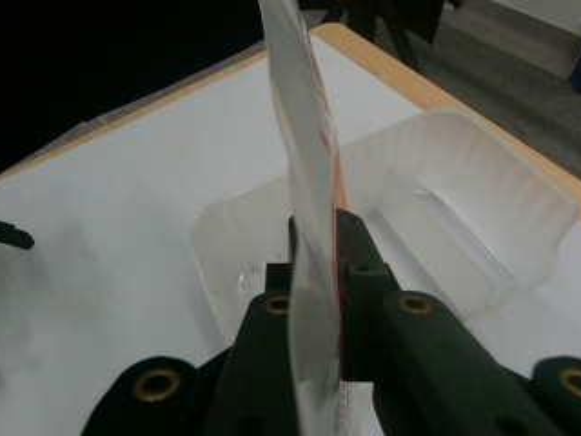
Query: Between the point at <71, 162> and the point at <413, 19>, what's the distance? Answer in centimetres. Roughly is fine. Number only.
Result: 121
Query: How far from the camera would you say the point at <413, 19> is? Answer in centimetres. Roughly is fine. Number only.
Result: 128
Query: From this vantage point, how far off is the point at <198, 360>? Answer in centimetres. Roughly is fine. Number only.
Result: 31
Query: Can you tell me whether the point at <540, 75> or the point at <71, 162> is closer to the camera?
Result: point at <71, 162>
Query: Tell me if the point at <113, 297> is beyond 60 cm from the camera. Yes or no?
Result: No.
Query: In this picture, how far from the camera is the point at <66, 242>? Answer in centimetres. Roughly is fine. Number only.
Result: 38
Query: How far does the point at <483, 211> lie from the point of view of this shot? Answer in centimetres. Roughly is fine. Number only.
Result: 32
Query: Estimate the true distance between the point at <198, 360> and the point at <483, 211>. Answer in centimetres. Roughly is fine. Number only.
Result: 26
